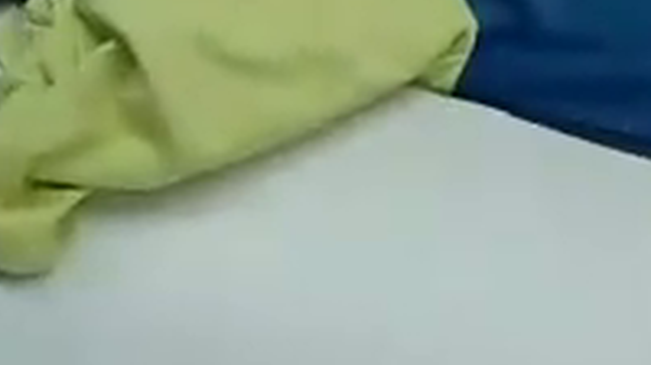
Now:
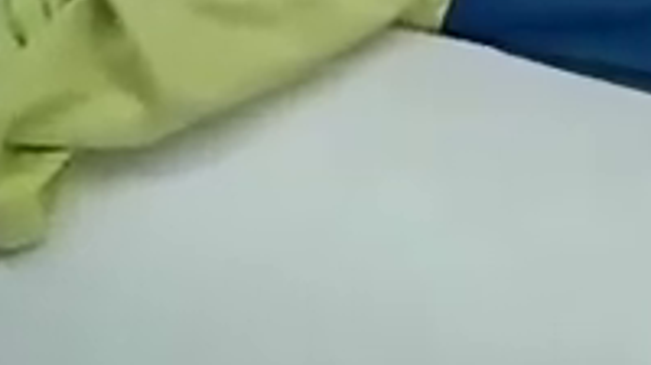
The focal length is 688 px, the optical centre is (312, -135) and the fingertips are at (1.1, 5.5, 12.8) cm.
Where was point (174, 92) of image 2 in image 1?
[189, 141]
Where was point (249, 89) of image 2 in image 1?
[262, 141]
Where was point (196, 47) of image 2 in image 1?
[213, 98]
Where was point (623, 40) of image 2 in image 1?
[632, 107]
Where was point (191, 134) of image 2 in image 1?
[204, 181]
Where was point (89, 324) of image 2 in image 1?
[93, 350]
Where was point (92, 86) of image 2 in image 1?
[111, 130]
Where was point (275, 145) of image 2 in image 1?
[287, 195]
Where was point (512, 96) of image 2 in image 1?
[521, 158]
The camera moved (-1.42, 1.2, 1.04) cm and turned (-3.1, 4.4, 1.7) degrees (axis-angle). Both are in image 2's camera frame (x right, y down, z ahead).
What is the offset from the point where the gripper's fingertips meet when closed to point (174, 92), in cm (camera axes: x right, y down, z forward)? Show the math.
In image 1: (189, 141)
Lens distortion: large, but it mostly cancels out here
Without the rotation = (189, 141) rotated by (3.1, -4.4, -1.7) degrees = (144, 107)
Disparity in x = 144 - 174 = -30 px
Pixels from centre = 144 - 312 = -168 px
Depth = (focal length × move right - pixels from centre × move ahead) / disparity = (688 × (-1.42) - (-168) × 1.04) / (-30) = (-976.96 - (-174.72)) / (-30) = -802.24 / (-30) = 26.7 cm
Right of the camera ≈ -5.7 cm
Down from the camera ≈ 9.3 cm
From the fingertips = (right, down, depth) - fingertips = (-5.7, 9.3, 26.7) - (1.1, 5.5, 12.8) = (-6.8, 3.8, 13.9) cm
Would the fingertips close on that exact spot? no
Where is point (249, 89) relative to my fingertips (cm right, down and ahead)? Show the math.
In image 1: (262, 141)
Lens distortion: large, but it mostly cancels out here
Without the rotation = (262, 141) rotated by (3.1, -4.4, -1.7) degrees = (218, 103)
Disparity in x = 218 - 249 = -31 px
Pixels from centre = 218 - 312 = -94 px
Depth = (focal length × move right - pixels from centre × move ahead) / disparity = (688 × (-1.42) - (-94) × 1.04) / (-31) = (-976.96 - (-97.76)) / (-31) = -879.2 / (-31) = 28.4 cm
Right of the camera ≈ -2.7 cm
Down from the camera ≈ 9.6 cm
From the fingertips = (right, down, depth) - fingertips = (-2.7, 9.6, 28.4) - (1.1, 5.5, 12.8) = (-3.8, 4.1, 15.6) cm
Would the fingertips close on that exact spot? no
